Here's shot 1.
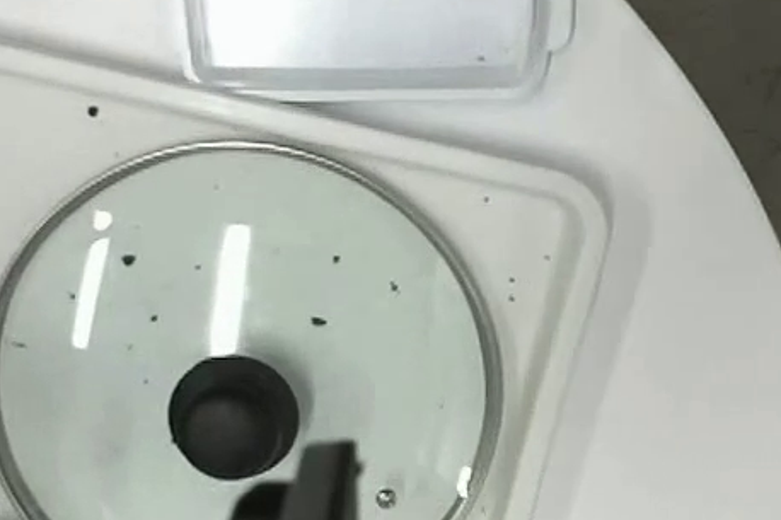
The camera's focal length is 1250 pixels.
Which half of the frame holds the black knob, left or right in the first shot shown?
left
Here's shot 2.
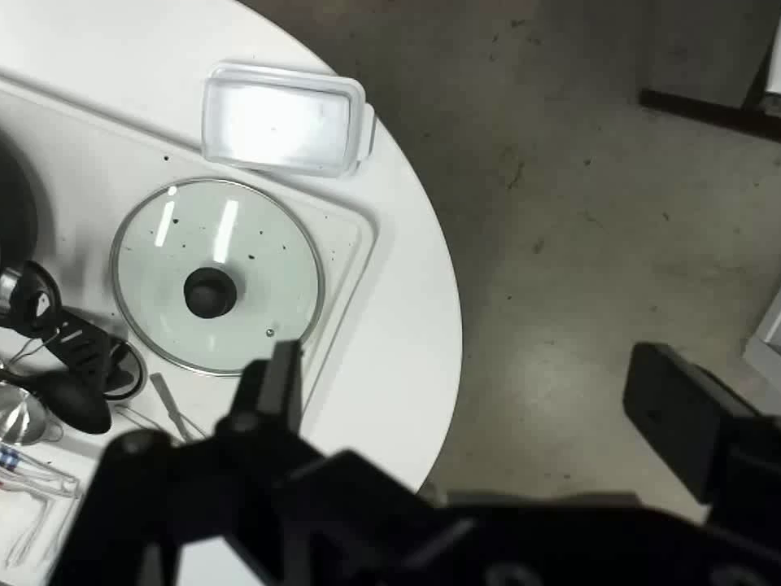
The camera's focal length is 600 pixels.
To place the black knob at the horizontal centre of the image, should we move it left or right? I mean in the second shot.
right
